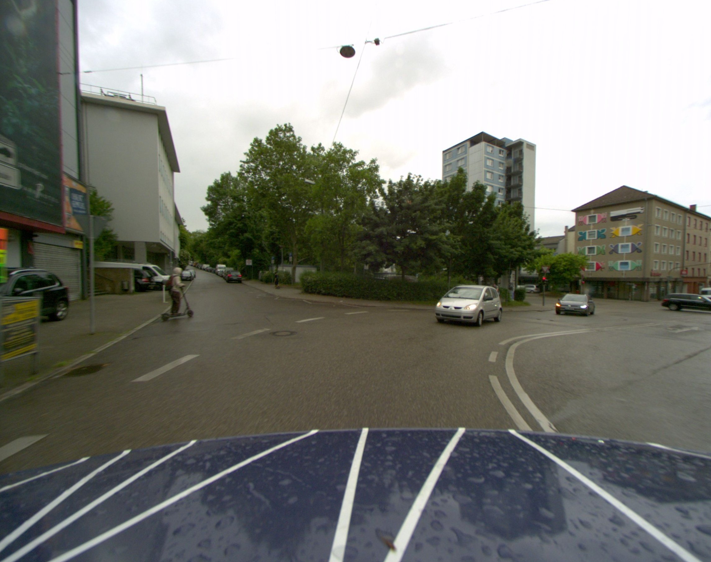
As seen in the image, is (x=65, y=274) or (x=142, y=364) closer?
(x=142, y=364)

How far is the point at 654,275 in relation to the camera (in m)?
42.6

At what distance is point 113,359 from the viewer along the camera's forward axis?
250 inches

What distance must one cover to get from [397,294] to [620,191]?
53350 mm

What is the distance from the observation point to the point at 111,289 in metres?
19.9

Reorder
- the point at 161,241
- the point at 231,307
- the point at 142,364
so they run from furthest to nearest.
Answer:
the point at 161,241, the point at 231,307, the point at 142,364

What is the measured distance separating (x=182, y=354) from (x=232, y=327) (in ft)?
10.4

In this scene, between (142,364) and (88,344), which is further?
(88,344)

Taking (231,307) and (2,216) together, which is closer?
(2,216)

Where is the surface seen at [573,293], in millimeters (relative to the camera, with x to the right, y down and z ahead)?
(40083, 2208, 50889)

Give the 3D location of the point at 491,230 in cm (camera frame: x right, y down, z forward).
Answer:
(1135, -420, 2344)

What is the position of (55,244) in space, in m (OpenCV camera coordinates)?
(-14.31, -1.71, 14.27)

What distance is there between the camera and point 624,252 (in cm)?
4483

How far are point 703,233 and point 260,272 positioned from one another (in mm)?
86564

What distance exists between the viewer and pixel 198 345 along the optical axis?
7.37 meters

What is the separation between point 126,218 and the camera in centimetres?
2488

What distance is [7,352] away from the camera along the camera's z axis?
14.7 ft

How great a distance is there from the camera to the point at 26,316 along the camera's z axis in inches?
188

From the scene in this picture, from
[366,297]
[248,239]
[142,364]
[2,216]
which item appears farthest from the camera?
[248,239]

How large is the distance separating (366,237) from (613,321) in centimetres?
1535

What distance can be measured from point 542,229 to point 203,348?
90.2 feet

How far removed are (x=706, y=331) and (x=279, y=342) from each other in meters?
19.4

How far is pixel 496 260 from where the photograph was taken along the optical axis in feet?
73.5
